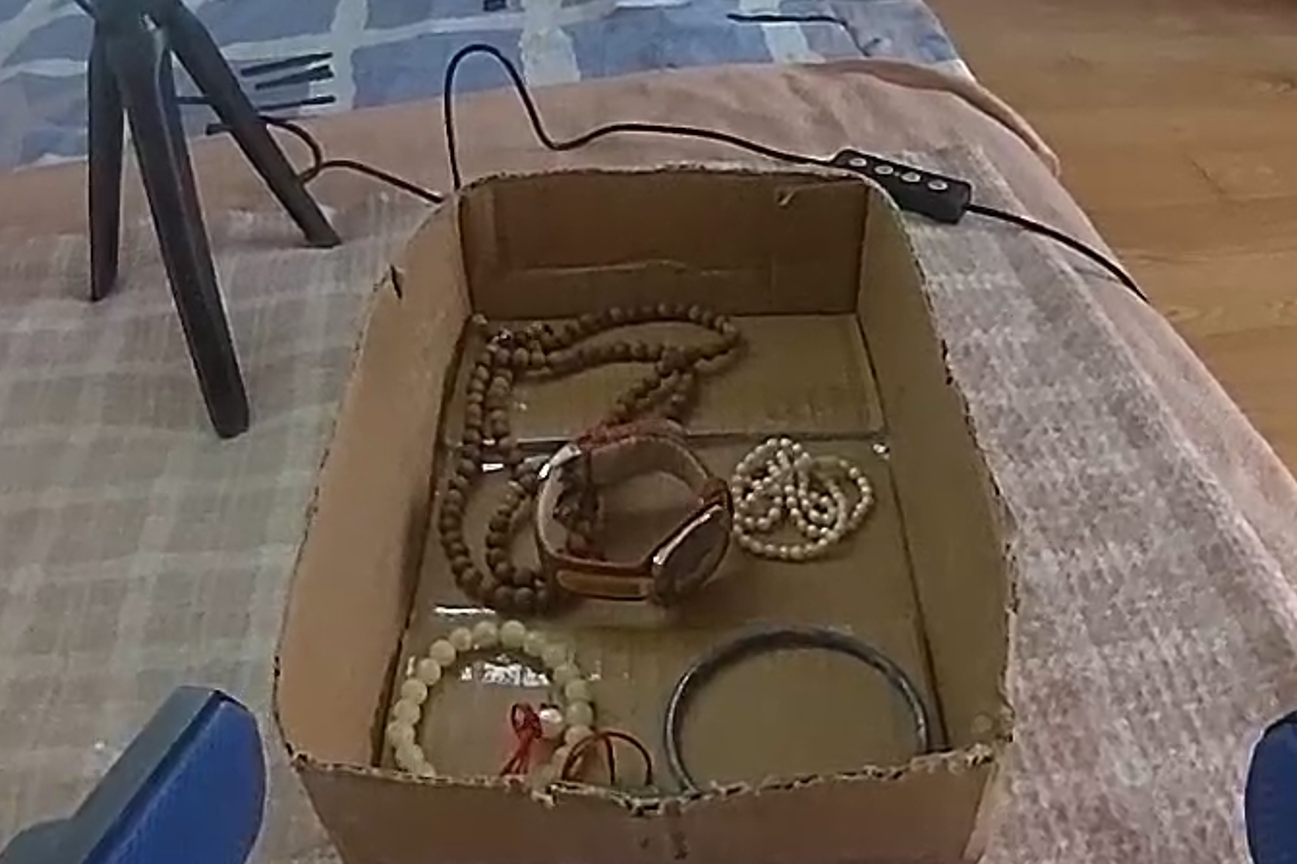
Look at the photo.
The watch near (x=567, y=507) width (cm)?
approximately 6.2 cm
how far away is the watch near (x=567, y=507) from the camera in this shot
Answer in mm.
approximately 369 mm
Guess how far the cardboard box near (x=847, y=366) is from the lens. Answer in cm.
approximately 44.2 cm
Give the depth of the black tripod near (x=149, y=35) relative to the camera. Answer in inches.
approximately 15.5 in
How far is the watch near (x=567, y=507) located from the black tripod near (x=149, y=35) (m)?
approximately 0.237 m
